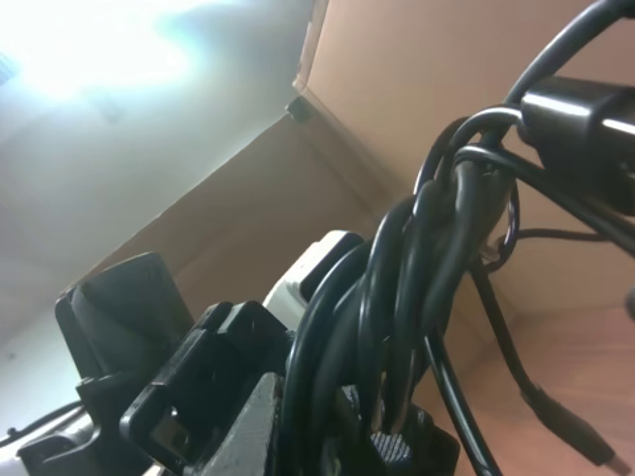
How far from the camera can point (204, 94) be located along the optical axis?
2.402m

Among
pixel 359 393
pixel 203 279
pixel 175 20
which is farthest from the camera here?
pixel 175 20

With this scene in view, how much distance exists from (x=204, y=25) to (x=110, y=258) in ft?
6.314

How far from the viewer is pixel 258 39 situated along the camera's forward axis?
246.5cm

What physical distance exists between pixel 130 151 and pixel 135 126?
145 mm

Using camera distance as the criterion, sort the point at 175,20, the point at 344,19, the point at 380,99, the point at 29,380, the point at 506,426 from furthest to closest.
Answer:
the point at 175,20, the point at 29,380, the point at 380,99, the point at 344,19, the point at 506,426

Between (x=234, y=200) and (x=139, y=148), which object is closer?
(x=234, y=200)

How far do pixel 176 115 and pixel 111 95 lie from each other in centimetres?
36.4

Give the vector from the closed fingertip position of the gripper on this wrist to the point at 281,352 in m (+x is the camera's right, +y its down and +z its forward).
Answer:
(-0.012, 0.013, 0.085)

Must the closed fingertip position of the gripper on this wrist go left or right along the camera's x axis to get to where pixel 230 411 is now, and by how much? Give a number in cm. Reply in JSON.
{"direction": "left", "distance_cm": 3.1}

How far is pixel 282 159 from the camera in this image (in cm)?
107.2

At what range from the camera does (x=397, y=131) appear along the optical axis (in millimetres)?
907

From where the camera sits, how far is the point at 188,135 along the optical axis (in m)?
2.368

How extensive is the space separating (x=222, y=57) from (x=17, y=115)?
3.614ft

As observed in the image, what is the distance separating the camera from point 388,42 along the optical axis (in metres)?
0.757

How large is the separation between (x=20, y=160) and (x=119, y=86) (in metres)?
0.653

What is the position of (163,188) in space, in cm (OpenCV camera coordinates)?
(-84.3, -27.1, 231.3)

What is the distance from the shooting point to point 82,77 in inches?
85.24

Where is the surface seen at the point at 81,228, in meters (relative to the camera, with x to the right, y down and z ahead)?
(-1.250, -0.053, 2.218)

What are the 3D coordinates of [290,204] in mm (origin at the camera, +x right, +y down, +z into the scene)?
(-67, -82, 1046)

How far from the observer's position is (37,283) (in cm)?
215.3

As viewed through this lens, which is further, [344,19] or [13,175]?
[13,175]

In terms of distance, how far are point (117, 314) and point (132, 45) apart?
2.429 m

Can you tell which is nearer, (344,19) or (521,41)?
(521,41)

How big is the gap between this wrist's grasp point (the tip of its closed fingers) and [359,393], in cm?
1.5

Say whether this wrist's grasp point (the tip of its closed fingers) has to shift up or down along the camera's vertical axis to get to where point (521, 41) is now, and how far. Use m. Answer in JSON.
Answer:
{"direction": "up", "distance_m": 0.292}

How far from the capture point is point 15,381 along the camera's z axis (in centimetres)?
208.5
